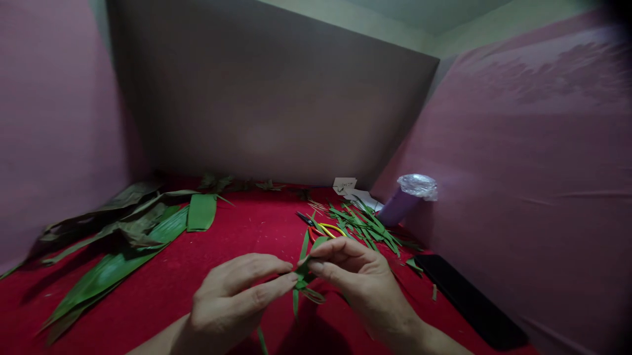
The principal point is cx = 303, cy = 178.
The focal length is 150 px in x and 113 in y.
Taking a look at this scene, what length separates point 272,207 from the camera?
1.572 feet

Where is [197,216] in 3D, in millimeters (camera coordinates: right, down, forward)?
(-259, 123, 377)

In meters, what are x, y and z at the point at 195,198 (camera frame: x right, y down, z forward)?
(-0.296, 0.075, 0.425)

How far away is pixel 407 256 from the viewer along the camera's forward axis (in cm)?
37.7

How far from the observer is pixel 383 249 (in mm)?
389

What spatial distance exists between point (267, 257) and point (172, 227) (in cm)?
30.5

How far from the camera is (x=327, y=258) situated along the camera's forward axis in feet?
0.60

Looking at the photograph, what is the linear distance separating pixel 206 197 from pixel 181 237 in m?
0.15

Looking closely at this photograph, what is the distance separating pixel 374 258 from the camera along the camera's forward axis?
0.17 m

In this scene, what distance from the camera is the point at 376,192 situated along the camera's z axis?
2.118 ft

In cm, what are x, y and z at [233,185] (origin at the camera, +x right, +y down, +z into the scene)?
(-24.2, 3.3, 53.6)

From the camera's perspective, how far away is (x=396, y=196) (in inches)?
17.50

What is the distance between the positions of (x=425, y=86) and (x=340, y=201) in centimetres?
56.1

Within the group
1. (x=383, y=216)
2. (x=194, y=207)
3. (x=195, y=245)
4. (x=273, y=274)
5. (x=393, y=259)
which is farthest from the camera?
(x=383, y=216)

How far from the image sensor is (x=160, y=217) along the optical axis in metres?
0.37

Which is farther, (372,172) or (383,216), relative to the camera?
(372,172)

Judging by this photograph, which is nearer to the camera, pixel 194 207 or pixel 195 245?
pixel 195 245

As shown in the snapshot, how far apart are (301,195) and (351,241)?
392 millimetres

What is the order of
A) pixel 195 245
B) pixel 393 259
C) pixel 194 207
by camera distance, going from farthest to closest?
pixel 194 207, pixel 393 259, pixel 195 245

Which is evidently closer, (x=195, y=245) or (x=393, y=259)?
(x=195, y=245)

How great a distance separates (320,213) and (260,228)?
0.19 metres

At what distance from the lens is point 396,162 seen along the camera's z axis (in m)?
0.56

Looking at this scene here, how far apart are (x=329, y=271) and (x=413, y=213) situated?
17.61 inches
